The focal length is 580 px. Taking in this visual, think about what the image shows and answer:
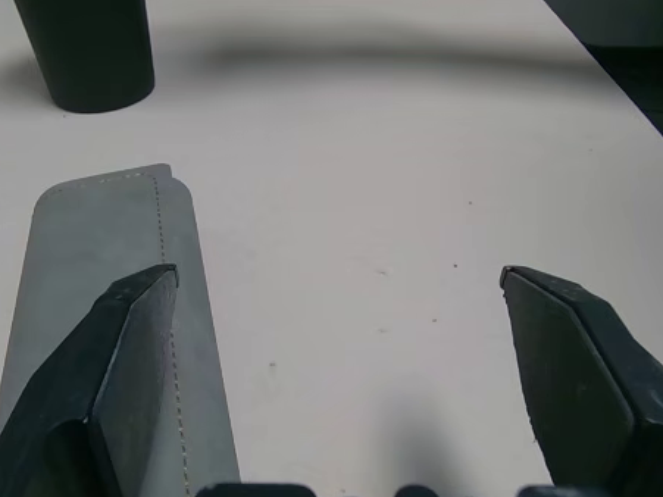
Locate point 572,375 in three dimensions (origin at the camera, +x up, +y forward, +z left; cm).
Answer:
(-2.0, 9.4, -3.8)

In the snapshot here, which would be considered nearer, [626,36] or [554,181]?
[554,181]

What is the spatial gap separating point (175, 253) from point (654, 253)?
176 mm

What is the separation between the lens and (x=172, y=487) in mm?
124

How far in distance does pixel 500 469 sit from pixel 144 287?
0.353 feet

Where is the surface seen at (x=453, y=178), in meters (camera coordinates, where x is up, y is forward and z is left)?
(0.032, 0.264, -0.055)

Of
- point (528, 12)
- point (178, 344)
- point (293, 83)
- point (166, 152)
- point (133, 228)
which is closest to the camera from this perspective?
point (178, 344)

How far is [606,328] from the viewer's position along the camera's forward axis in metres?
0.093

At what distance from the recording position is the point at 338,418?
0.168 m

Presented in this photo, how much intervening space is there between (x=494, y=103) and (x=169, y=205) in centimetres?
20.0

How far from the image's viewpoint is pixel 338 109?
1.040 ft

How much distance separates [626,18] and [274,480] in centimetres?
225.3

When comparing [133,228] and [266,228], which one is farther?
[266,228]

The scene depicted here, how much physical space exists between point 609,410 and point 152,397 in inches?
2.87

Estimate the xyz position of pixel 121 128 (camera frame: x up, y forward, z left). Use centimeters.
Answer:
(6.3, 30.0, 11.1)

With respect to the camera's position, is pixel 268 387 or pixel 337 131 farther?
pixel 337 131

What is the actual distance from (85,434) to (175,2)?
1.509ft

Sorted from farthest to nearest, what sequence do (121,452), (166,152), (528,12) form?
(528,12) → (166,152) → (121,452)

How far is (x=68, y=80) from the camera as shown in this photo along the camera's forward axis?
300mm

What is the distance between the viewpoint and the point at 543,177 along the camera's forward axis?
0.871ft

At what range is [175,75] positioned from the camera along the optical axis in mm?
352

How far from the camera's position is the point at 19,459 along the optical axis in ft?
0.224

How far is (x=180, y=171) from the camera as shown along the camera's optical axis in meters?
0.268
